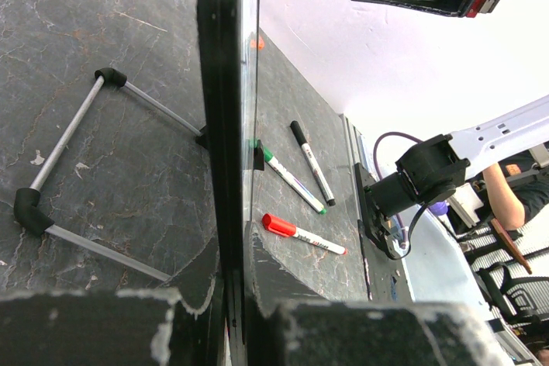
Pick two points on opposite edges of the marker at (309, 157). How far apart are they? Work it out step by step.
Actual size ≈ 14.1 cm
Endpoints: (292, 121), (333, 205)
Apparent size = sqrt((333 - 292)^2 + (205 - 121)^2) = 93 px
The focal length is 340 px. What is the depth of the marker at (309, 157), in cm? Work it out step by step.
Distance from the camera = focal length * actual size / apparent size = 340 * 14.1 / 93 = 51.5 cm
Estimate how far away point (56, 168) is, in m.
0.20
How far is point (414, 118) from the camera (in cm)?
79.2
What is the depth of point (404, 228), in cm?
61.7
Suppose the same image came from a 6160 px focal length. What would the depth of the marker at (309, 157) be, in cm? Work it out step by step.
Distance from the camera = focal length * actual size / apparent size = 6160 * 14.1 / 93 = 933.9 cm
